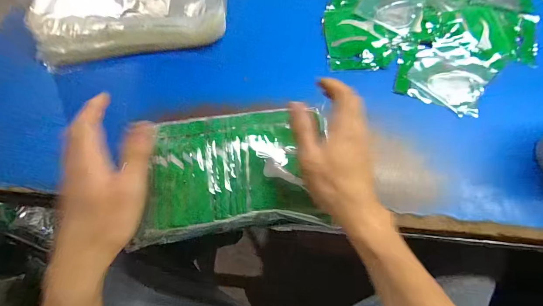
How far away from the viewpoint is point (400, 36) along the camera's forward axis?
0.51m

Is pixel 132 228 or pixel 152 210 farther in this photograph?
pixel 152 210

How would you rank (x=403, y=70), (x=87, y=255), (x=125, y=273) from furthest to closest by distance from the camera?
(x=403, y=70) > (x=125, y=273) > (x=87, y=255)

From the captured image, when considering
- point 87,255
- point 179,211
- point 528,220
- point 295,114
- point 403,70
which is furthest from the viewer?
point 403,70

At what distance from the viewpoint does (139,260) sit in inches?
17.77

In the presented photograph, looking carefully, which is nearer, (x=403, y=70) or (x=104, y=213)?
(x=104, y=213)

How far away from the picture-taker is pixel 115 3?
0.59 meters

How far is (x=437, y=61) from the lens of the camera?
1.638 ft

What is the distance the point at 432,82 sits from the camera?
1.578ft

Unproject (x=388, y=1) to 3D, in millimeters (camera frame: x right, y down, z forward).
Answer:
(216, -279, 531)

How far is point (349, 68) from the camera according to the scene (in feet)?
1.64

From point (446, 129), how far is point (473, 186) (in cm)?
9.4

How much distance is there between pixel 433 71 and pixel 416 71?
3.0 centimetres

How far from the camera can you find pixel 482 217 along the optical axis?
39.3 cm

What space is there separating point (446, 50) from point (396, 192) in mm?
283

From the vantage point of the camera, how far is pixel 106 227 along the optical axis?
0.24 m

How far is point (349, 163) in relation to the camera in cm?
28.3

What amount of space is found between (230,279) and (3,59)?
873 millimetres

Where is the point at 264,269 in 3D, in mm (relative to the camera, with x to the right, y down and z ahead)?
(-26, 420, 1034)

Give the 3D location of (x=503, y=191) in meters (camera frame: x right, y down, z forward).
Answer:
(0.325, 0.054, 0.404)

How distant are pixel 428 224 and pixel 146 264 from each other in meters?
0.43

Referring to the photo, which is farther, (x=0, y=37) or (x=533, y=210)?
(x=0, y=37)

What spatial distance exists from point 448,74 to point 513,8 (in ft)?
0.71
